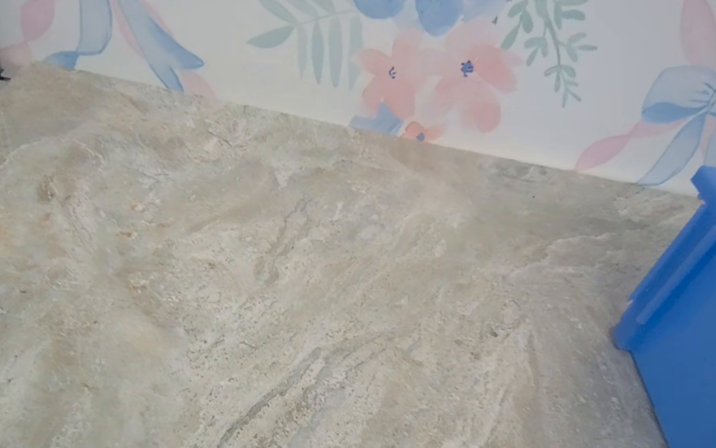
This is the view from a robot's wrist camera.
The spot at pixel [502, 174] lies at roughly 0.523 m from the camera.
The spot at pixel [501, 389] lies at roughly 0.337 m from the camera.
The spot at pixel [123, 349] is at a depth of 0.295 m.
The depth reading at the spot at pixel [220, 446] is 0.263 m.
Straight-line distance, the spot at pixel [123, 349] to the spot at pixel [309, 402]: 0.110 m.
